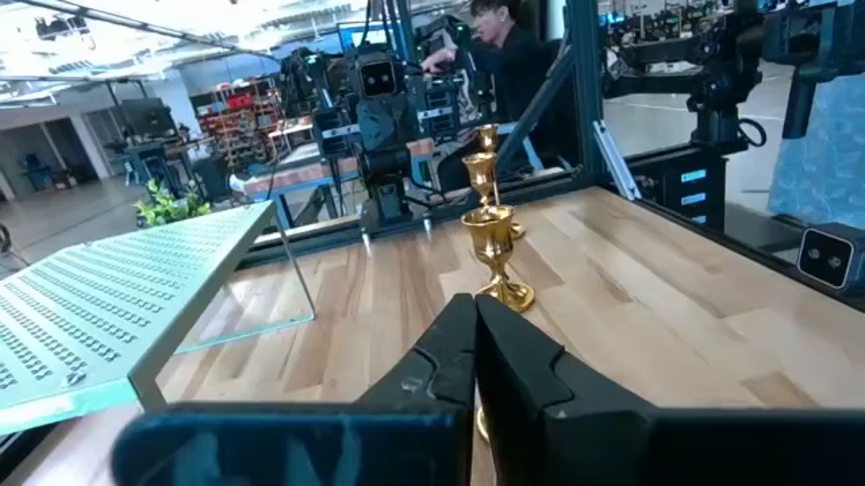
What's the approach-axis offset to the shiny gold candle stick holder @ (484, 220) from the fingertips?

The shiny gold candle stick holder @ (484, 220) lies ahead of the gripper tips, along the gripper axis, by 0.165 m.

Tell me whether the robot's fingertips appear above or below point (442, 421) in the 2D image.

The robot's fingertips appear above point (442, 421) in the 2D image.

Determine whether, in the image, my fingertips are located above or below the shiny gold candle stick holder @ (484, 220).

The fingertips appear below the shiny gold candle stick holder @ (484, 220) in the image.

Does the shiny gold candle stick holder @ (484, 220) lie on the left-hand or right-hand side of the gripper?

To bring the tool in line with the shiny gold candle stick holder @ (484, 220), nudge it right.

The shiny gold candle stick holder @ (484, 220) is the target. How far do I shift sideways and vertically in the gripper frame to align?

Aligning the claw with the shiny gold candle stick holder @ (484, 220) in gripper coordinates takes 0.020 m right and 0.022 m down.

